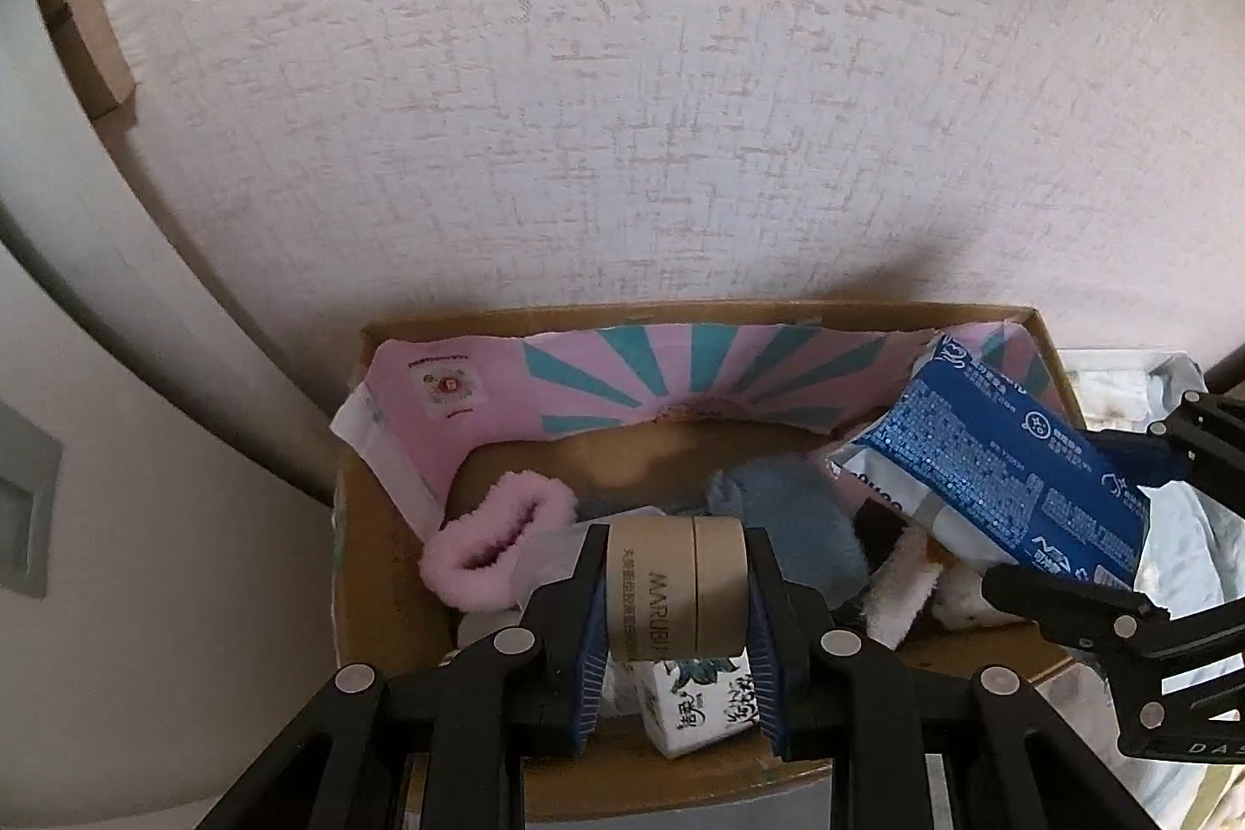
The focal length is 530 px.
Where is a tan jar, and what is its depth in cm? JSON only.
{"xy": [678, 585], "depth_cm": 10.6}
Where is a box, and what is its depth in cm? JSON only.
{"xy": [704, 780], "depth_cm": 15.0}
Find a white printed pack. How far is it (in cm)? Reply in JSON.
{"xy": [696, 702], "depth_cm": 16.8}
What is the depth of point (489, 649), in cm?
7.6
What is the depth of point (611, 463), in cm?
29.5
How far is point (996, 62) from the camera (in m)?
0.131
